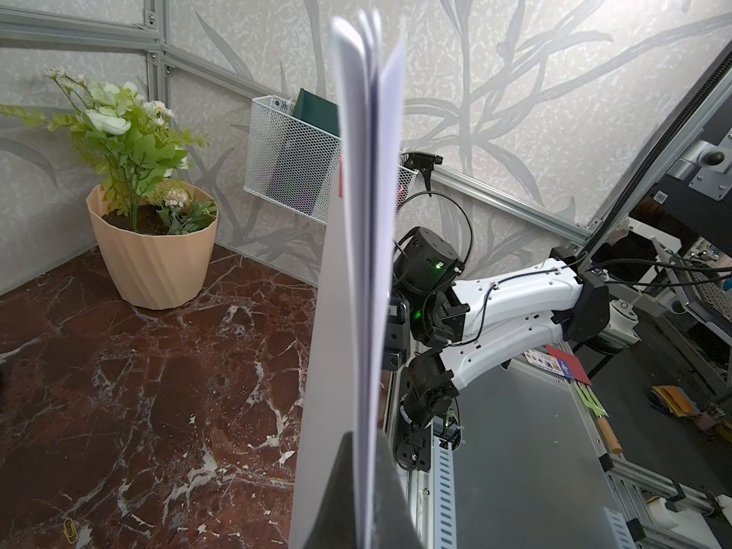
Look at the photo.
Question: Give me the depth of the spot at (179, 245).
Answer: approx. 52.5 centimeters

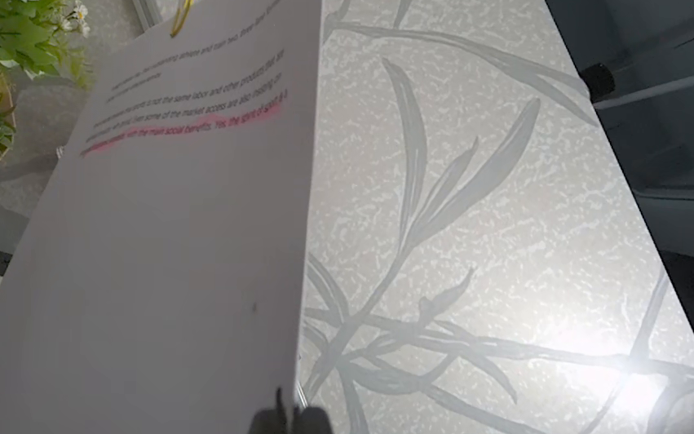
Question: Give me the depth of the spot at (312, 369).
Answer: approx. 87.2 centimeters

